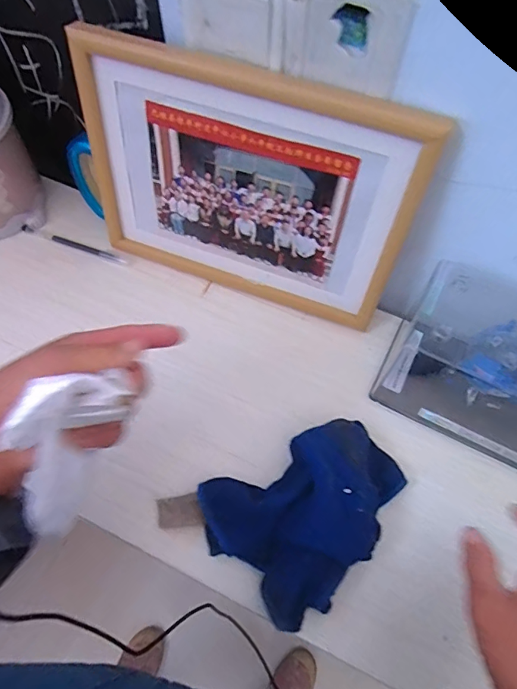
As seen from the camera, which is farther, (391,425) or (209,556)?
(391,425)

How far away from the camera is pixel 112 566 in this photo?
114.1 centimetres

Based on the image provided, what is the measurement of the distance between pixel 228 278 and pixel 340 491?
27.1 cm

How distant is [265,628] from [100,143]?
1.673m

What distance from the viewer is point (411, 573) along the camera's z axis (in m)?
0.399

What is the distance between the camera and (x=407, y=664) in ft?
1.223

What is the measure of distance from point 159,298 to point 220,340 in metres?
0.082

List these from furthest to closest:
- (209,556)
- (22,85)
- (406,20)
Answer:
(22,85) → (209,556) → (406,20)

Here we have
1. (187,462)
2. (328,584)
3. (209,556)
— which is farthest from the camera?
(187,462)

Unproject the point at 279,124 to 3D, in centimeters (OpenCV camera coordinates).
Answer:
(1.8, -18.5, 38.8)

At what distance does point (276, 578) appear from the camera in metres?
0.367

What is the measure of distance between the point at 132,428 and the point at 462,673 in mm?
347

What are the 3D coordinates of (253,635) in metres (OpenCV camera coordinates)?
(-0.018, 0.989, 1.570)

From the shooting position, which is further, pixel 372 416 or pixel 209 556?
pixel 372 416

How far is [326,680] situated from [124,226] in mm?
1062

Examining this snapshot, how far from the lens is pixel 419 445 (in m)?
0.470

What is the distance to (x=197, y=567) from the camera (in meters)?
0.414

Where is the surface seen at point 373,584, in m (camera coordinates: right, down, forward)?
(0.100, 0.208, 0.399)

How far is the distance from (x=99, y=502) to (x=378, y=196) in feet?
1.189

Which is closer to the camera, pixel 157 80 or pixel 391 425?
pixel 157 80

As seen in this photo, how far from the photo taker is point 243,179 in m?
0.427

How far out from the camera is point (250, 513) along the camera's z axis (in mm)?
388

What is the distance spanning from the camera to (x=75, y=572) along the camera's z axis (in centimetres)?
110.9
